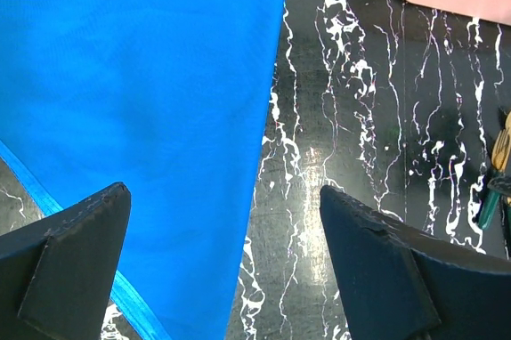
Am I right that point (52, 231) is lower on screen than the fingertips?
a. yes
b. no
a. yes
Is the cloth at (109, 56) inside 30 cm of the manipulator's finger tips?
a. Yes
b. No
a. Yes
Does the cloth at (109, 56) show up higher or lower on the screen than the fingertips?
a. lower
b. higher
b. higher
